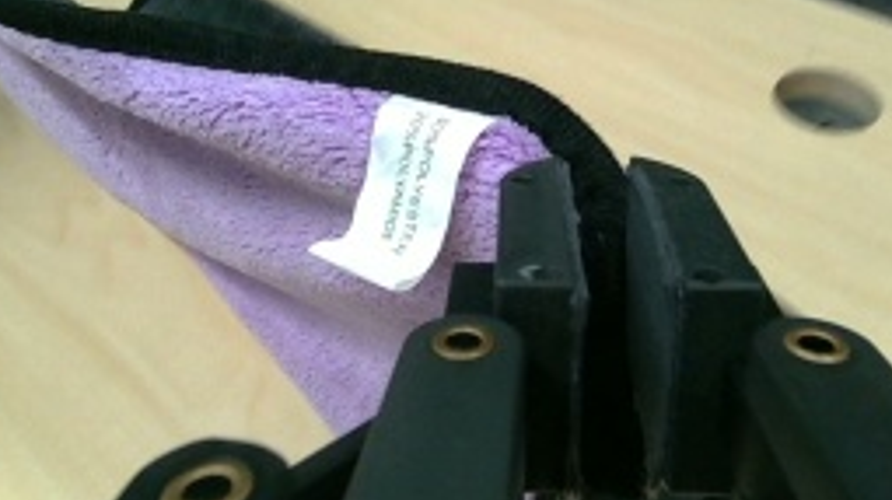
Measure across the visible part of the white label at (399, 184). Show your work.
Real size ~ 1.4 cm
Edge pixels: (368, 169), (450, 208)
Apparent size = sqrt((450 - 368)**2 + (208 - 169)**2) = 91 px
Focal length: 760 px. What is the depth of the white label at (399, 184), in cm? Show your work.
Distance = focal length * real size / apparent size = 760 * 1.4 / 91 = 11.7 cm
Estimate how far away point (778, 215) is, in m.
0.31
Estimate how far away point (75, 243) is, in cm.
31.0
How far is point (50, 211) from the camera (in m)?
0.32
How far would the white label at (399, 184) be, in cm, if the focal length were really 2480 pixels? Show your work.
Distance = focal length * real size / apparent size = 2480 * 1.4 / 91 = 38.2 cm
